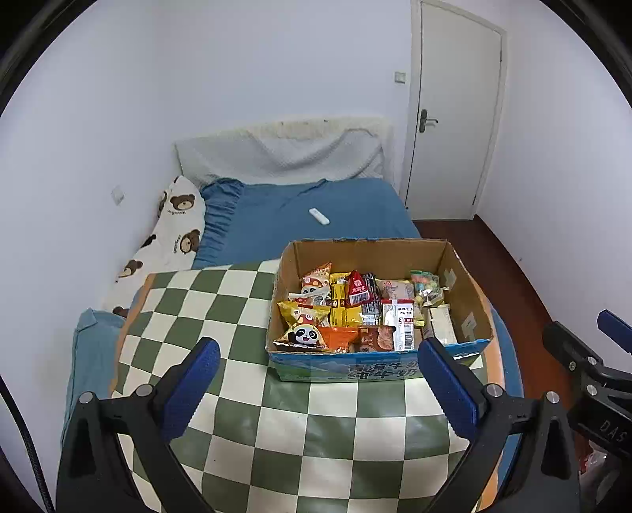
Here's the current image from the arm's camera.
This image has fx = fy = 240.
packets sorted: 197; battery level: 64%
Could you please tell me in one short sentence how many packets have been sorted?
197 packets have been sorted.
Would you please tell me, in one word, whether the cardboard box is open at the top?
Yes
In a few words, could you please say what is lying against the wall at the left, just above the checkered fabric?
A pillow with bear faces
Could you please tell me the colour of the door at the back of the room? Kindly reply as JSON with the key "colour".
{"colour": "white"}
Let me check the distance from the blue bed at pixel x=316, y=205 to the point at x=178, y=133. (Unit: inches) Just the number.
43.6
